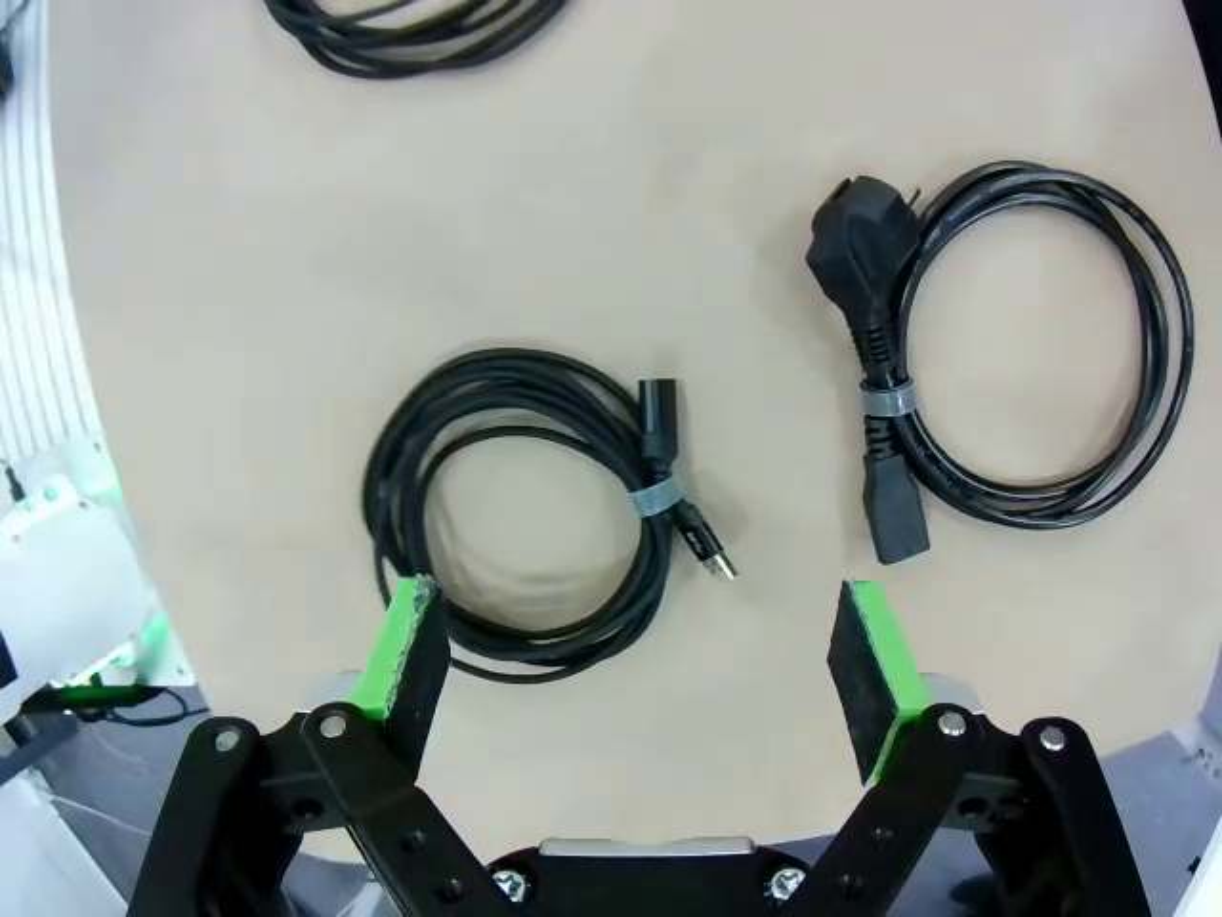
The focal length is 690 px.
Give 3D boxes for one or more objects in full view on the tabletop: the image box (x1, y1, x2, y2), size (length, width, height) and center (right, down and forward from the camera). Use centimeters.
- coiled black cable: [808, 160, 1195, 564], [18.9, 15.7, 3.5], [17.5, -4.0, 23.0] cm

